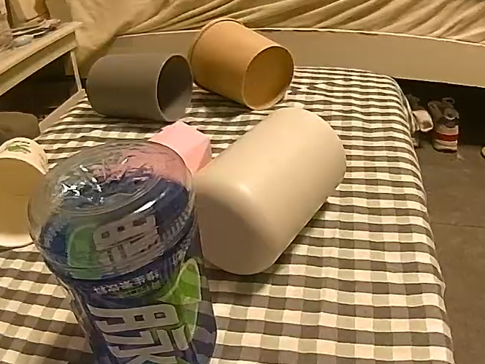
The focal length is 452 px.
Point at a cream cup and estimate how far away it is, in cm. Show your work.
Pixel: (271, 201)
Edges: (221, 152), (306, 226)
Apparent size = sqrt((306 - 221)^2 + (226 - 152)^2) = 113 px
Physical size ≈ 6.7 cm
Depth = focal length * physical size / apparent size = 452 * 6.7 / 113 = 26.8 cm
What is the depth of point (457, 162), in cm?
135.4
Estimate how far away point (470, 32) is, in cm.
114.6
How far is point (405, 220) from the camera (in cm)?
31.4
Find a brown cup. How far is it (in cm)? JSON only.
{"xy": [242, 64], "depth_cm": 41.6}
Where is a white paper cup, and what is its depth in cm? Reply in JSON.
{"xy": [4, 194], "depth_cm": 28.3}
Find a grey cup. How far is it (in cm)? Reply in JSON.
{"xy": [143, 85], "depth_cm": 40.6}
